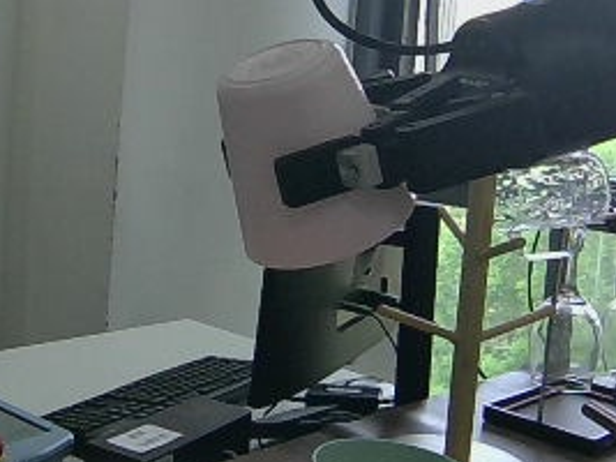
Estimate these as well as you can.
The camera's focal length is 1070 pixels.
Operator: What's the length of the vector from the surface at <47, 146> to the surface at <81, 107>? Answer in meters. Leave out the unit.
Robot: 0.16
Operator: Guess how far the surface at <81, 107> is from the lens. Answer in meters. Leave out the unit.
Robot: 2.64
Operator: What's the depth to the surface at <541, 72>? Answer in meters. Leave out the unit.
Robot: 0.47
Operator: depth from camera for the surface at <167, 148>
Answer in meters. Leave out the unit.
Robot: 2.74
